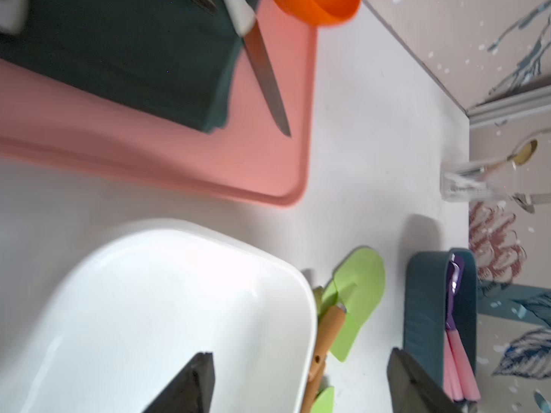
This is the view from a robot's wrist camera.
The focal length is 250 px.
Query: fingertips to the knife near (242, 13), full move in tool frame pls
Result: 51mm left; 135mm up; 204mm forward
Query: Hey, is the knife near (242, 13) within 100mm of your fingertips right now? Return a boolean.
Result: False
